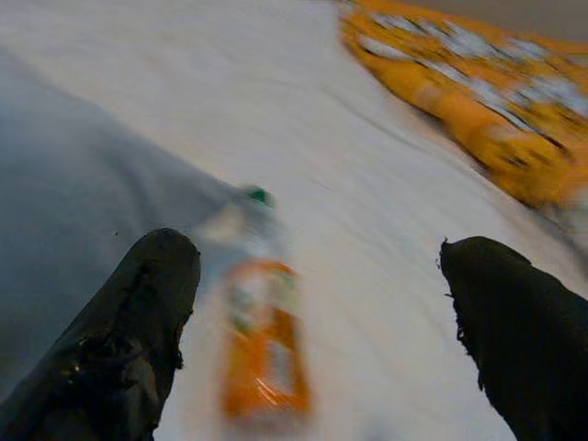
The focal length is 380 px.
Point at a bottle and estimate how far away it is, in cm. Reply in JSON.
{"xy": [266, 390], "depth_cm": 19.8}
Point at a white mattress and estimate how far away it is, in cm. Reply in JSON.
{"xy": [248, 87], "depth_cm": 54.5}
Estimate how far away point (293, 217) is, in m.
0.364
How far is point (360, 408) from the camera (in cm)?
24.4
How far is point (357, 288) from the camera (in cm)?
31.6
